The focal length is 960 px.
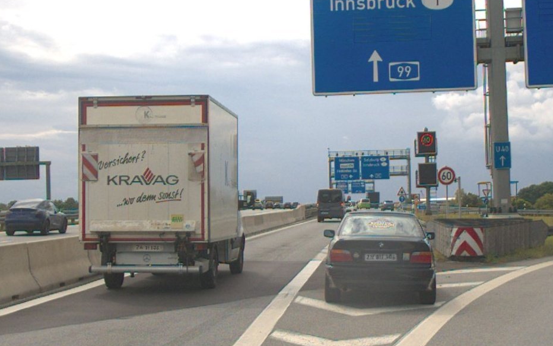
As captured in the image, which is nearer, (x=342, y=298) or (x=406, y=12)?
(x=342, y=298)

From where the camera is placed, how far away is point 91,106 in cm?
1506

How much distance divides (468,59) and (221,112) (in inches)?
746

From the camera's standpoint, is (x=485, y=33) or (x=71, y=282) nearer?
(x=71, y=282)

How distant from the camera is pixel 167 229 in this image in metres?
15.0

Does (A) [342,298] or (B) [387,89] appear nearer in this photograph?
(A) [342,298]

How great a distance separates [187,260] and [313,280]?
152 inches

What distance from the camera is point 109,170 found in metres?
14.9

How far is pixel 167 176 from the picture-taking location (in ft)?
49.1

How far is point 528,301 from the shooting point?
1486 centimetres

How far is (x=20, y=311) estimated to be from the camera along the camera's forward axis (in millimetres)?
13404

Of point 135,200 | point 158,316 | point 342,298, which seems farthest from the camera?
point 135,200

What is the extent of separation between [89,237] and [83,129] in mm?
1610

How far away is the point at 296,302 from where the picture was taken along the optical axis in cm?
1434

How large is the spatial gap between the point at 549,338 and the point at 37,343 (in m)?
5.66

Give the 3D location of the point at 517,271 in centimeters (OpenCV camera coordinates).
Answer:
(523, 205, 2090)

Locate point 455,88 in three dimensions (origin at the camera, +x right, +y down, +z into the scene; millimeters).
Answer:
(6298, -2811, 33773)

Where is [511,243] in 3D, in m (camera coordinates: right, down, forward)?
(6.48, 1.86, 26.46)

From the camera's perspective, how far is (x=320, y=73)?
34099 millimetres

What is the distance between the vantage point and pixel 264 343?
10.4m

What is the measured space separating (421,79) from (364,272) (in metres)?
21.2

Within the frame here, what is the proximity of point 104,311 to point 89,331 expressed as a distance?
2.10m

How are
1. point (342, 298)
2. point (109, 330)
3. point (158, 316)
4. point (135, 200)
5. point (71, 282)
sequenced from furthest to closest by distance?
point (71, 282), point (135, 200), point (342, 298), point (158, 316), point (109, 330)
